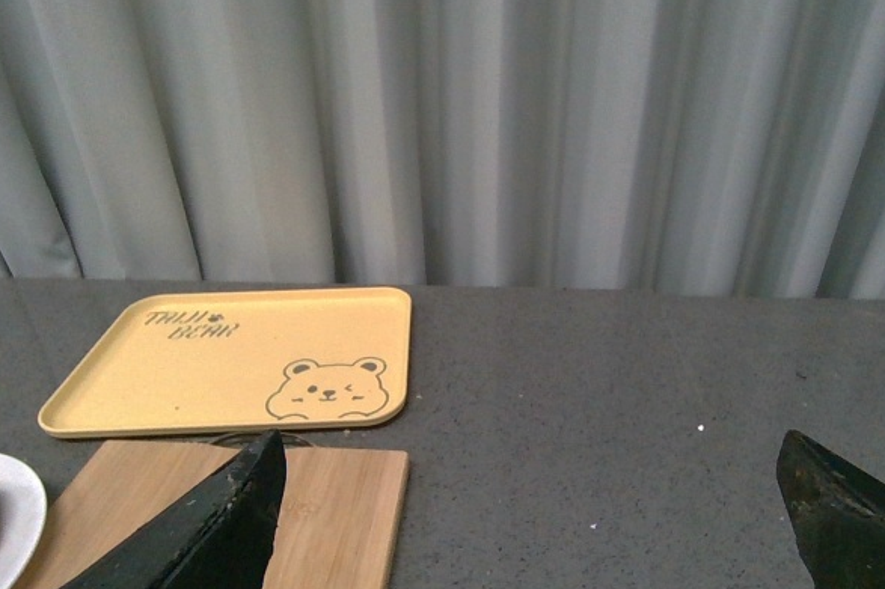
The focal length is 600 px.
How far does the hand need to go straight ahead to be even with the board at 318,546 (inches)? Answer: Around 6.6 in to go.
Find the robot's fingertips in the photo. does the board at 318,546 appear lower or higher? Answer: The board at 318,546 is lower in the photo.
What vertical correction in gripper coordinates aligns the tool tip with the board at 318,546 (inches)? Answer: It's 9.3 in down in the gripper's frame.
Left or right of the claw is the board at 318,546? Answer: left
